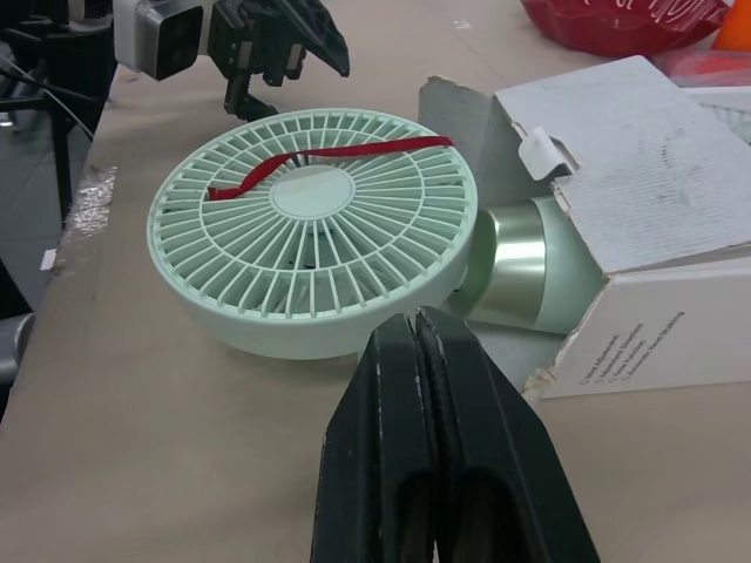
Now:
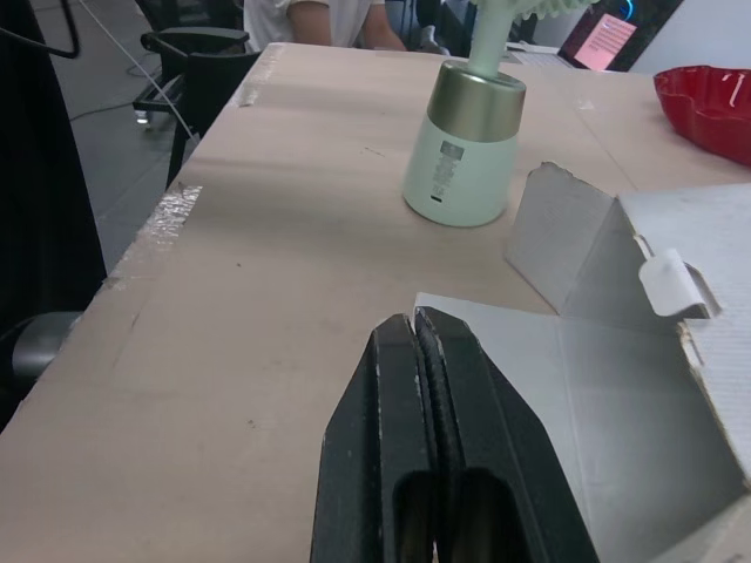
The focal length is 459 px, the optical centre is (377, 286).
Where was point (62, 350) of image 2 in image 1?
[32, 341]
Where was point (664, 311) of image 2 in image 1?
[539, 176]
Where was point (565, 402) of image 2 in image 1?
hidden
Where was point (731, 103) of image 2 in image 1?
[586, 2]
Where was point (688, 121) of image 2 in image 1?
[552, 24]
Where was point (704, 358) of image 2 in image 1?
[570, 203]
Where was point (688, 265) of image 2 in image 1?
[551, 137]
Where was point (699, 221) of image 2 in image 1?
[558, 102]
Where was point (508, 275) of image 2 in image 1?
hidden
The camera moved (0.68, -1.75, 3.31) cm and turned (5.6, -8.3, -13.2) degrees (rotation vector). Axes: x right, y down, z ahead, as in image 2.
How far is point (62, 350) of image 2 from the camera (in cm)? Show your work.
Match in image 1: (32, 341)
Lens distortion: small
Corrected for the turn = (32, 341) rotated by (-5.6, 8.3, 13.2) degrees = (116, 313)
Disparity in x = 116 - 62 = 54 px
Pixels from centre = 116 - 377 = -261 px
Depth = (focal length · move right - pixels from centre · move ahead) / disparity = (459 · 0.68 - (-261) · 3.31) / 54 = (312.12 - (-863.91)) / 54 = 1176.03 / 54 = 21.8 cm
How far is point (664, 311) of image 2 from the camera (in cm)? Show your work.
Match in image 1: (539, 176)
Lens distortion: small
Corrected for the turn = (539, 176) rotated by (-5.6, 8.3, 13.2) degrees = (632, 266)
Disparity in y = 266 - 311 = -45 px
Pixels from centre = 266 - 286 = -20 px
Depth = (focal length · move down - pixels from centre · move ahead) / disparity = (459 · (-1.75) - (-20) · 3.31) / (-45) = (-803.25 - (-66.2)) / (-45) = -737.05 / (-45) = 16.4 cm
